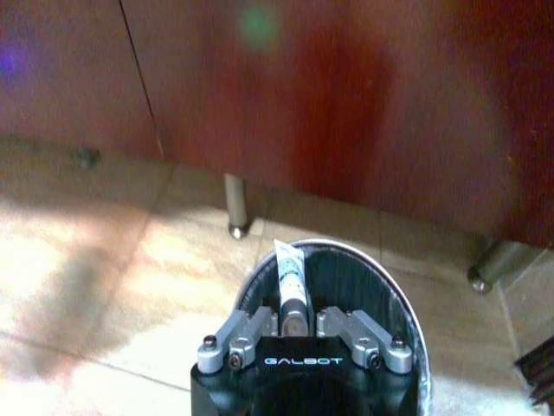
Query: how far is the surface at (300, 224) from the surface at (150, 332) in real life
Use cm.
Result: 40.4 centimetres.
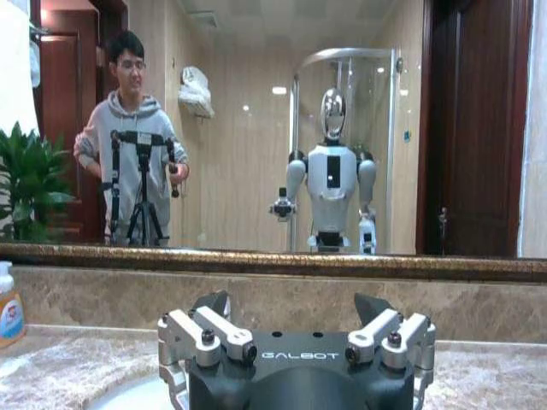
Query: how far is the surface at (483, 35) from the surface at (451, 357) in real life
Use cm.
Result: 72.4 centimetres.
